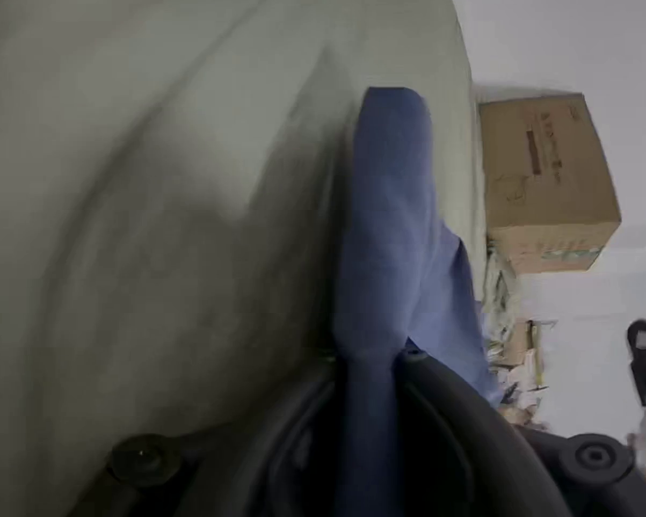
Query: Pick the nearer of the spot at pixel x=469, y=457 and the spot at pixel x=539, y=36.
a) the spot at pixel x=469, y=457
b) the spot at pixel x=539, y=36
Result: a
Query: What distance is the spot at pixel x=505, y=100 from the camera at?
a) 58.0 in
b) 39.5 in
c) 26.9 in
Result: b
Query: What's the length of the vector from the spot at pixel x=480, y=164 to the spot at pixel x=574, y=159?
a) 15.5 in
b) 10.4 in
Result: a
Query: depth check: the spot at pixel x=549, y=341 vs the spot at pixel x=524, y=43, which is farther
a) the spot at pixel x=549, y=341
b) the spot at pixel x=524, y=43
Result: a
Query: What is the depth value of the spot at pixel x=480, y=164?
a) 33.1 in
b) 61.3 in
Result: a
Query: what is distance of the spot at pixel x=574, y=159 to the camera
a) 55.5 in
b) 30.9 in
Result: b
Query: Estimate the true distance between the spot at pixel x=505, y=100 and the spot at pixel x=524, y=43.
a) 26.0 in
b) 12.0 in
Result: b
